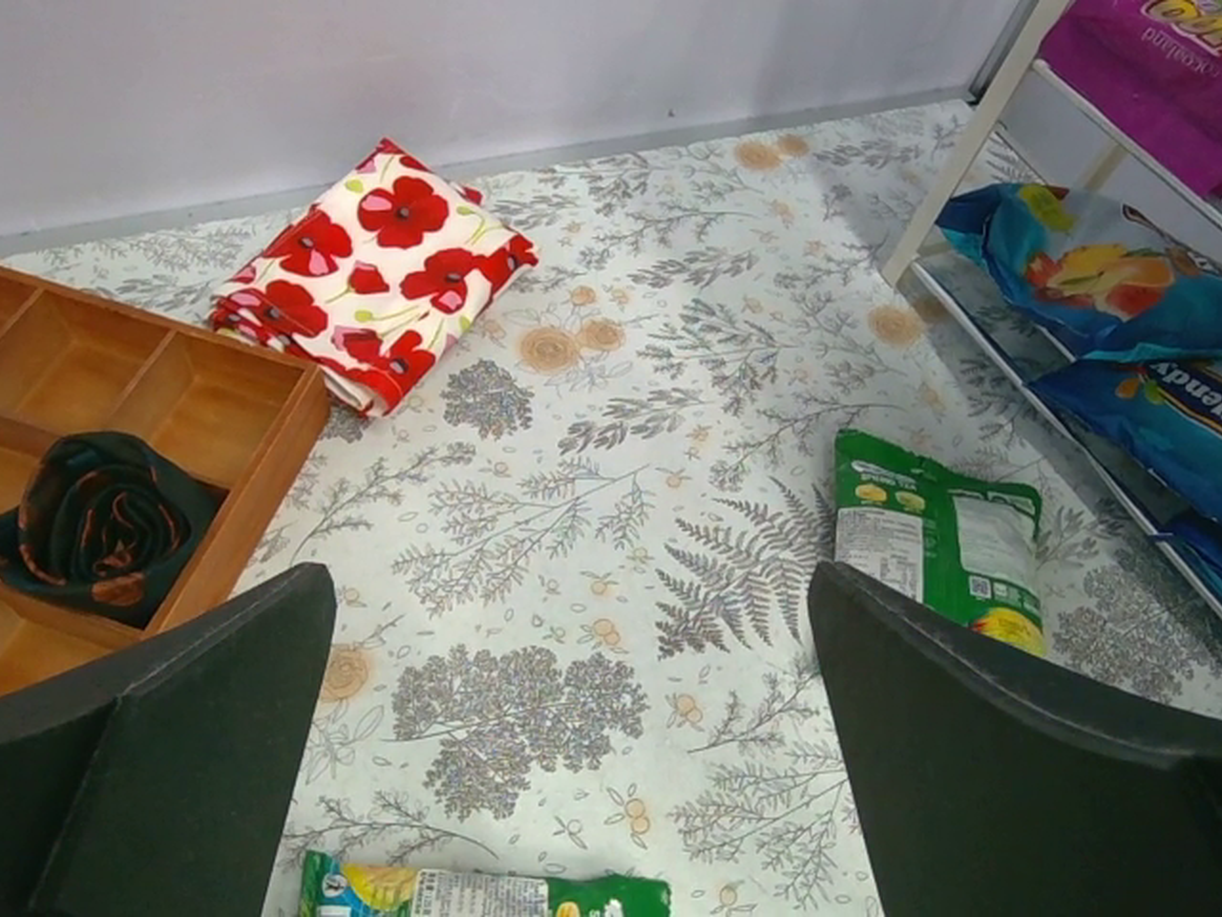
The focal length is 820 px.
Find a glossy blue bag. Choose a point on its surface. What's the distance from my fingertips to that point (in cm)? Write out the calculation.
Where the fingertips would meet: at (576, 571), depth: about 14.9 cm
Glossy blue bag: at (1138, 300), depth: about 49.2 cm
Forward = object depth - fingertip depth = 49.2 - 14.9 = 34.3 cm
Right of the fingertips: about 33.5 cm
Down from the fingertips: about -12.0 cm
Total distance = sqrt(forward^2 + right^2 + down^2) = sqrt(34.3^2 + 33.5^2 + (-12.0)^2) = 49.4 cm
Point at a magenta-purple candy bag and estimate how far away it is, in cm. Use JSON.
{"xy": [1142, 52], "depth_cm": 42.1}
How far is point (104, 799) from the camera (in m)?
0.077
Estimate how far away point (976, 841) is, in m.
0.088
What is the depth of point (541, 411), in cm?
52.8
